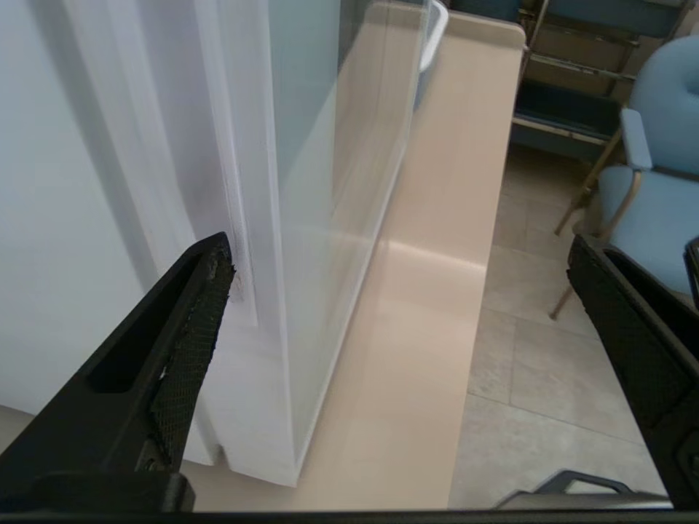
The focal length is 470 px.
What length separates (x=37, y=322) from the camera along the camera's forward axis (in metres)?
0.197

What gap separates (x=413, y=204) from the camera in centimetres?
49.8

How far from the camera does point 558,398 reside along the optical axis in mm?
1399

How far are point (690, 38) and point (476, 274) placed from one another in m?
1.404

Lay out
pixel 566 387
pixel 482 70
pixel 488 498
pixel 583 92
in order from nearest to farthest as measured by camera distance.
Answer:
pixel 482 70 < pixel 488 498 < pixel 566 387 < pixel 583 92

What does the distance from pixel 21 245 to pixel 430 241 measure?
1.169ft

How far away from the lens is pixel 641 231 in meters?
1.299

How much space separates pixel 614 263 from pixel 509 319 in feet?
5.087

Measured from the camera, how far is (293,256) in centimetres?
14.7

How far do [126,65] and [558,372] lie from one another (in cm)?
157.9

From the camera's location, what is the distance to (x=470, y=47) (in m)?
0.811

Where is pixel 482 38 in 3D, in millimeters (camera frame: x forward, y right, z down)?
(803, 227, -381)

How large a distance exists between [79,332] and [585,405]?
4.945ft

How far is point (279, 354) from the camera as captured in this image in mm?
166

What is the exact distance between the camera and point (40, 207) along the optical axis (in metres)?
0.138

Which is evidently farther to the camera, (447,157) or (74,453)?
(447,157)

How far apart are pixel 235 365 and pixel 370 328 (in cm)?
21.2

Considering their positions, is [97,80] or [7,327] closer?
[97,80]

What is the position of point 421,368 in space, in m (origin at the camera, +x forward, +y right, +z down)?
(0.360, 0.055, 0.081)

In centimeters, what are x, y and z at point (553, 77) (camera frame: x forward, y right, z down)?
(201.2, 87.5, -79.4)

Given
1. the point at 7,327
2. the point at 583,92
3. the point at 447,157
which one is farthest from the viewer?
the point at 583,92

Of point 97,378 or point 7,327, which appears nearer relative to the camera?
point 97,378

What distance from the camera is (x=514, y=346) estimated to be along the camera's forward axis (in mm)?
1503
